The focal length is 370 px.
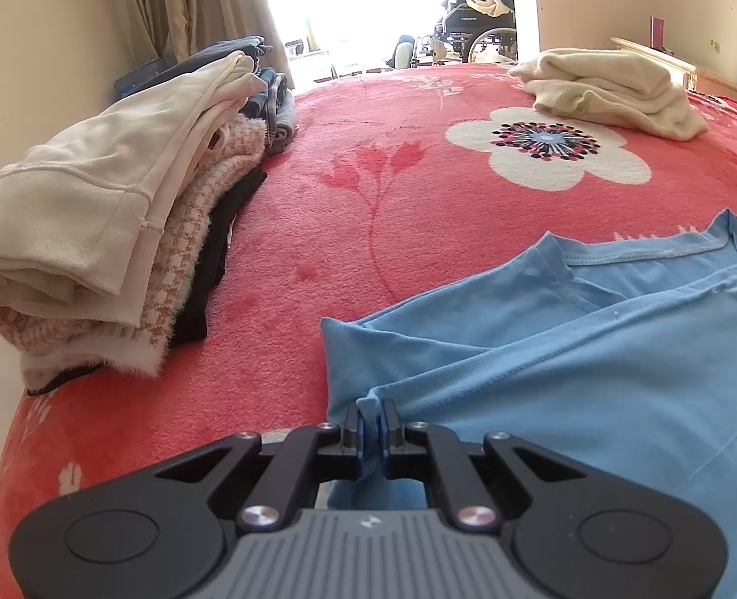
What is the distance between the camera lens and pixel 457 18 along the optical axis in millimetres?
1595

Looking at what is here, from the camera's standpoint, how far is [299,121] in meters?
0.51

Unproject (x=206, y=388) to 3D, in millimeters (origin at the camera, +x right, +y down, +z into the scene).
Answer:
(-92, 49, 190)

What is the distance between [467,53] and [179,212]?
7.140ft

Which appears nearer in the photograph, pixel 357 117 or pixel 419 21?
pixel 357 117

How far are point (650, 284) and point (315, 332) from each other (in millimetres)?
211

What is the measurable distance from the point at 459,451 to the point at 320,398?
0.344ft

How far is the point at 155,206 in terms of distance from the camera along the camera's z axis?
186 millimetres

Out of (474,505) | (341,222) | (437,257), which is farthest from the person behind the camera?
(341,222)

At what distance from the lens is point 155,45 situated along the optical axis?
1.11 meters

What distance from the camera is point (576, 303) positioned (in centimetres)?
18.1

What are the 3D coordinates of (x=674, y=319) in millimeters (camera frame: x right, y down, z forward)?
(164, 7, 146)

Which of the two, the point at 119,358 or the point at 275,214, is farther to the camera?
the point at 275,214

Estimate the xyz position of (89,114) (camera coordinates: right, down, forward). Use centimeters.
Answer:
(-115.2, -80.1, 105.0)

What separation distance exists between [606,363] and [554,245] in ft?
0.28

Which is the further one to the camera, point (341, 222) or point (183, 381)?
point (341, 222)

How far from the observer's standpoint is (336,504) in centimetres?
12.9

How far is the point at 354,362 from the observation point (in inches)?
6.59

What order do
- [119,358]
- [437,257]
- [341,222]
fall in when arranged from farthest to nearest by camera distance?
[341,222]
[437,257]
[119,358]

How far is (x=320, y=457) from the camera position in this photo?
0.296ft

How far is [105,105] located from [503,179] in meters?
1.64

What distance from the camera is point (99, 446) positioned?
167 mm

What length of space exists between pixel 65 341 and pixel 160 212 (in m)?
0.12
